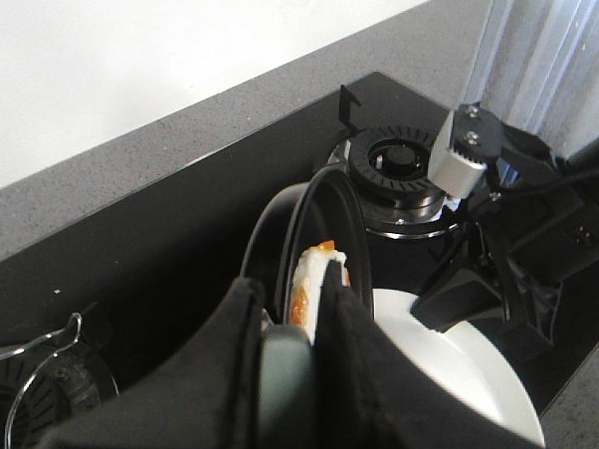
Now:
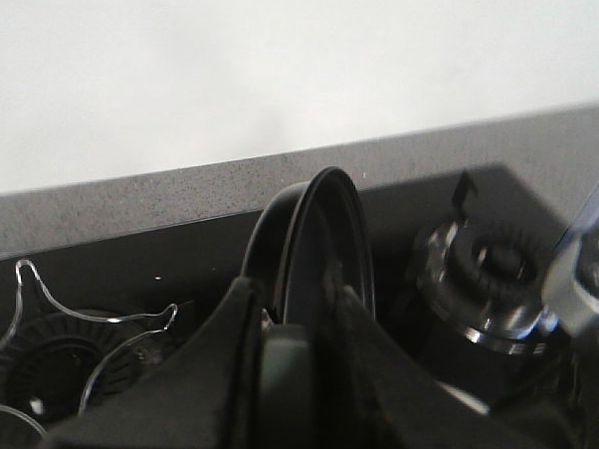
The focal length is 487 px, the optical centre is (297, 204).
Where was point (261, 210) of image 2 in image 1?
[151, 185]
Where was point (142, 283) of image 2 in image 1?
[41, 302]
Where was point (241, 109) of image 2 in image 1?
[92, 84]
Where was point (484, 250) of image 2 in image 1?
[379, 155]
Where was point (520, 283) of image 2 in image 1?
[420, 176]
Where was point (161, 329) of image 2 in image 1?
[71, 342]
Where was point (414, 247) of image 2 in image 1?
[316, 174]
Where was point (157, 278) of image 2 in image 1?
[56, 291]
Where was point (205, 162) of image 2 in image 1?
[74, 154]
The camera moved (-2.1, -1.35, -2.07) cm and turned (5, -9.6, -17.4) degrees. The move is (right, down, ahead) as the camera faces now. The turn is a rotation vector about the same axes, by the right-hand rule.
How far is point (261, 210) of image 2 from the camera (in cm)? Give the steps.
In image 1: (151, 185)
Lens distortion: small
Corrected for the turn = (151, 185) rotated by (-5, 9.6, 17.4) degrees = (241, 198)
Parallax in x = 241 - 261 = -20 px
Pixels from centre = 241 - 297 = -56 px
Depth = (focal length × move right - pixels from centre × move ahead) / parallax = (487 × (-2.1) - (-56) × (-2.07)) / (-20) = (-1022.7 - 115.92) / (-20) = -1138.62 / (-20) = 56.9 cm
